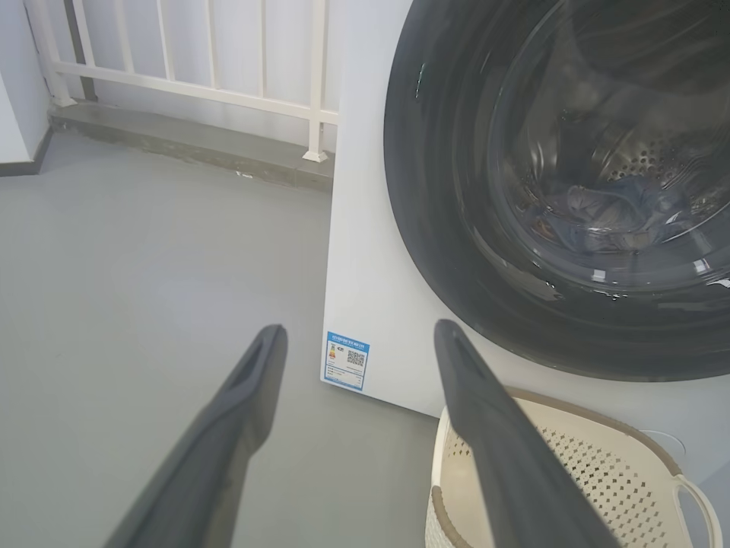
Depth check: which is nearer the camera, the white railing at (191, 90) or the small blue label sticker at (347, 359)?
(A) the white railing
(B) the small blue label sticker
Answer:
B
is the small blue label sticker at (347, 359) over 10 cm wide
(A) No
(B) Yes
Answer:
A
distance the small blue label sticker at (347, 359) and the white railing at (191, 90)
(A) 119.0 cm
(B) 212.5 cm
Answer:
A
